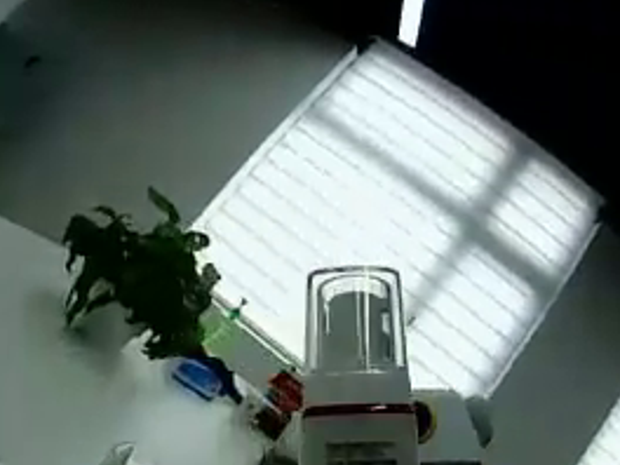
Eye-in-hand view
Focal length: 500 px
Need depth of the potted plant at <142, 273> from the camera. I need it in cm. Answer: 93
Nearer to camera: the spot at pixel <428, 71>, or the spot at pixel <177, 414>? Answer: spot at pixel <177, 414>
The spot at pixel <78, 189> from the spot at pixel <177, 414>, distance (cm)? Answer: 214
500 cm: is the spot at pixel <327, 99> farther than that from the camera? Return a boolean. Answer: False
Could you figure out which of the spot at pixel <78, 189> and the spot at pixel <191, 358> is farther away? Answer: spot at pixel <78, 189>
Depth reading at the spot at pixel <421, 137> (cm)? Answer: 275
